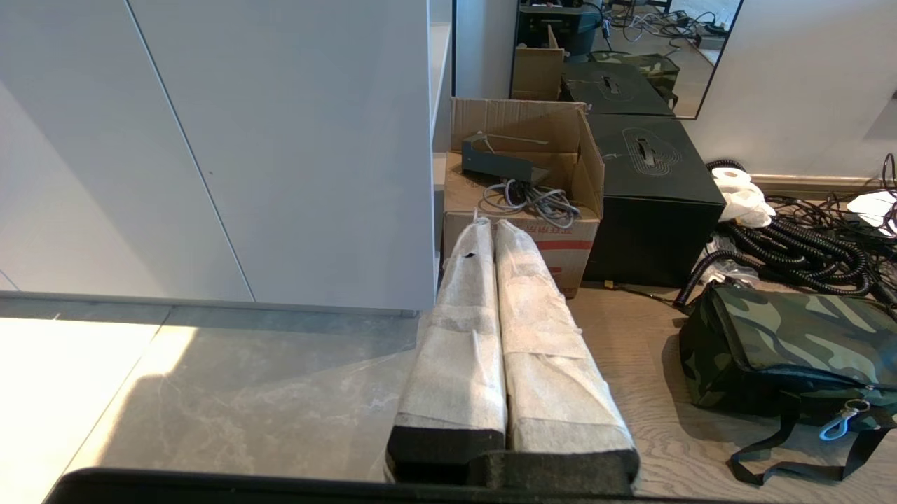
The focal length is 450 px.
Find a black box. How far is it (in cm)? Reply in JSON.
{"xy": [647, 197], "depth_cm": 90.2}
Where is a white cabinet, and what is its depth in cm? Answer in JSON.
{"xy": [279, 140], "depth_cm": 61.5}
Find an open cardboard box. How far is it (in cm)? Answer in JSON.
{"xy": [573, 237], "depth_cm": 90.5}
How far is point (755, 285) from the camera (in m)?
1.076
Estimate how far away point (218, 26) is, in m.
0.514
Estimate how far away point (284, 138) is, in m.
0.613
